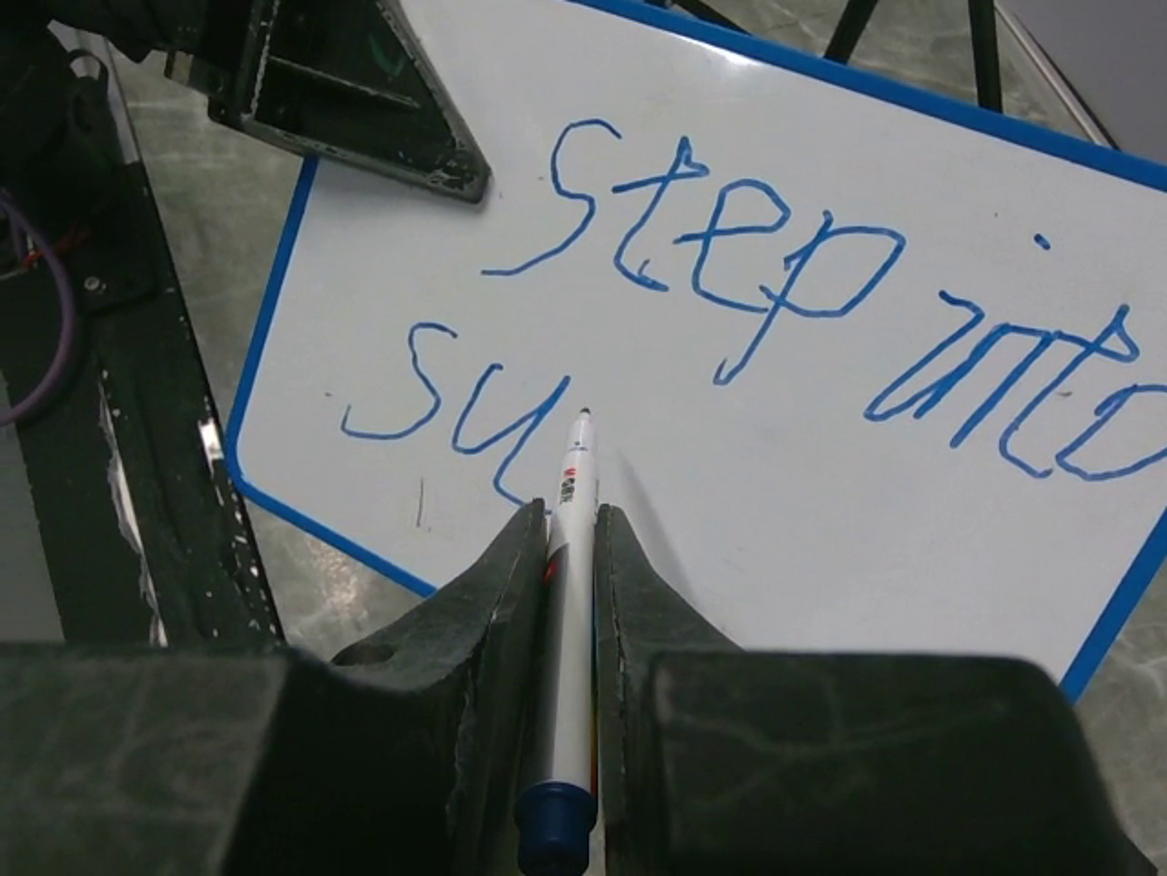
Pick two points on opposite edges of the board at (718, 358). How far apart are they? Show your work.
Actual size ≈ 16.4 cm
Endpoints: (682, 578), (771, 43)
Size in the image = √((771 - 682)² + (578 - 43)²) = 542 px
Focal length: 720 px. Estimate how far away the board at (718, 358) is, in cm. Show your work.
Depth = focal length × actual size / size in the image = 720 × 16.4 / 542 = 21.8 cm
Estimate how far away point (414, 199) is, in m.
0.25
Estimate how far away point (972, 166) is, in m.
0.20
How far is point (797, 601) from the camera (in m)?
0.22
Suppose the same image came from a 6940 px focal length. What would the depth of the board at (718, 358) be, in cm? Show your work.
Depth = focal length × actual size / size in the image = 6940 × 16.4 / 542 = 210.0 cm
